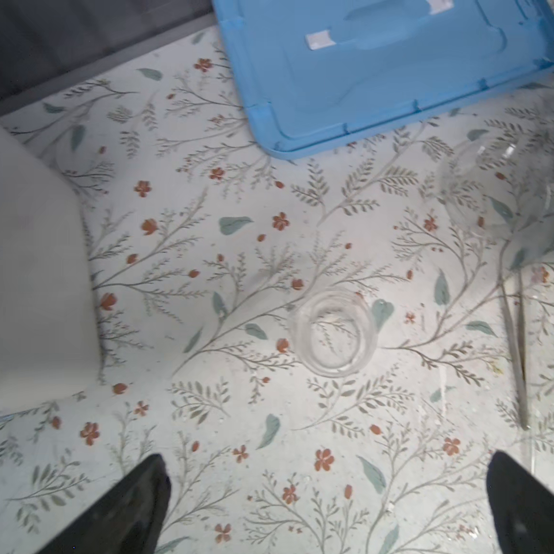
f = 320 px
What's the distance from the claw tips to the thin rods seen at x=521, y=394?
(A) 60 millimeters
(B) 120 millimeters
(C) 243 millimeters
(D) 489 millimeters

(C)

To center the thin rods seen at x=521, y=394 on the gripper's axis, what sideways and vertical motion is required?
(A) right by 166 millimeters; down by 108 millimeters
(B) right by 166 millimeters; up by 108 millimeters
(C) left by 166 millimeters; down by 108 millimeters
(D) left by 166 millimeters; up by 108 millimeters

(A)

